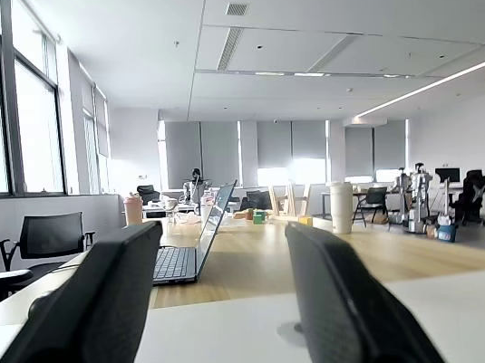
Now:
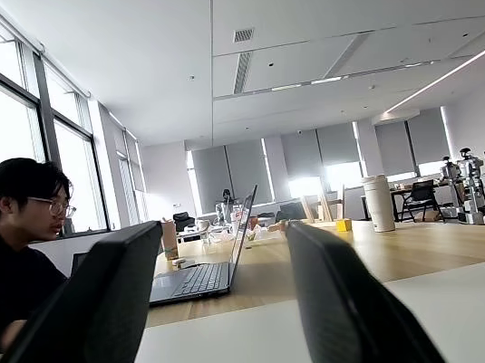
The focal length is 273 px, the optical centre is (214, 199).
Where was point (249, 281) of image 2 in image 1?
[215, 270]
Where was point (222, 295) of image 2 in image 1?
[188, 283]
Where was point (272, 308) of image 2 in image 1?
[239, 304]
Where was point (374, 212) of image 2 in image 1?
[336, 215]
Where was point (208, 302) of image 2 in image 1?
[174, 290]
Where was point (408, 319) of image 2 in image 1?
on the gripper
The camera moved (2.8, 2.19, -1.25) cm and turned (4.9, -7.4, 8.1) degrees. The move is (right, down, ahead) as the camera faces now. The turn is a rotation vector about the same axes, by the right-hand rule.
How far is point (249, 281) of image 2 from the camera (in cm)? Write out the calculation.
Match in image 1: (215, 270)
Lens distortion: small
Without the rotation = (215, 270) rotated by (-4.9, 7.4, -8.1) degrees = (263, 293)
Parallax in x = 263 - 249 = 14 px
Pixels from centre = 263 - 214 = 49 px
Depth = (focal length * move right - pixels from centre * move ahead) / parallax = (273 * 2.8 - 49 * (-1.25)) / 14 = (764.4 - (-61.25)) / 14 = 825.65 / 14 = 59.0 cm
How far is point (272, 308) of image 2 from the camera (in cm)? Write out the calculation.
Match in image 1: (239, 304)
Lens distortion: small
Without the rotation = (239, 304) rotated by (-4.9, 7.4, -8.1) degrees = (294, 327)
Parallax in x = 294 - 272 = 22 px
Pixels from centre = 294 - 214 = 80 px
Depth = (focal length * move right - pixels from centre * move ahead) / parallax = (273 * 2.8 - 80 * (-1.25)) / 22 = (764.4 - (-100)) / 22 = 864.4 / 22 = 39.3 cm
